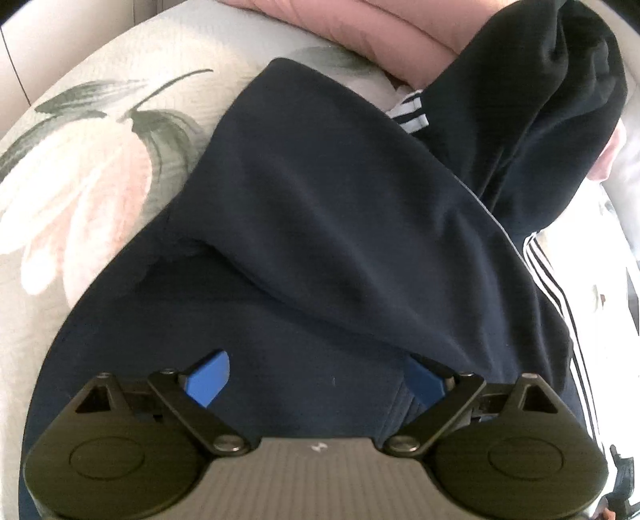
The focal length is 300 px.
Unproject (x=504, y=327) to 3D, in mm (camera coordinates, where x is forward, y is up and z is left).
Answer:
(268, -49, -198)

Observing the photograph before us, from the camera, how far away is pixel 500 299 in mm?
271

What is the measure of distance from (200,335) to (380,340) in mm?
128

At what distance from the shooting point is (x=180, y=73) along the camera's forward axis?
219 mm

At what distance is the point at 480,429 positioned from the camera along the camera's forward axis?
0.06 metres

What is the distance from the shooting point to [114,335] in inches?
6.01

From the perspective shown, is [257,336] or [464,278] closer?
[257,336]

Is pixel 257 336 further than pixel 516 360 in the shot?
No

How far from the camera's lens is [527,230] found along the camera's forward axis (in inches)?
11.10

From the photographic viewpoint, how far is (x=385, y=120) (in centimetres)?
23.5

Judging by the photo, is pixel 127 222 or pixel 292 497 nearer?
pixel 292 497

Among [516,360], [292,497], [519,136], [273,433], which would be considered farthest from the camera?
[516,360]

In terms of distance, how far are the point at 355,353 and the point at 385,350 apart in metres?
0.03

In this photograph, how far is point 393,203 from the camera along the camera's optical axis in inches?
9.53

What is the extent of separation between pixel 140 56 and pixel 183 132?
0.14 metres

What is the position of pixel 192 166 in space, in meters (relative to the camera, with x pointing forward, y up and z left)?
(0.205, 0.088, 0.096)

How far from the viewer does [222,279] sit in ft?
0.62

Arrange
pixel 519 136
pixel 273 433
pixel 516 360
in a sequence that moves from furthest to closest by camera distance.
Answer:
pixel 516 360 > pixel 519 136 > pixel 273 433

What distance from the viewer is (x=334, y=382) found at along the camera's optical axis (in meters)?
0.20

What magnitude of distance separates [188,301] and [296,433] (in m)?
0.11

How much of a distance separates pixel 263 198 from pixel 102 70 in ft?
0.83

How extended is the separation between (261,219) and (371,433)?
0.17 meters

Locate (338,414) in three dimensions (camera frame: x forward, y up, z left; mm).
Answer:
(194, -93, -15)
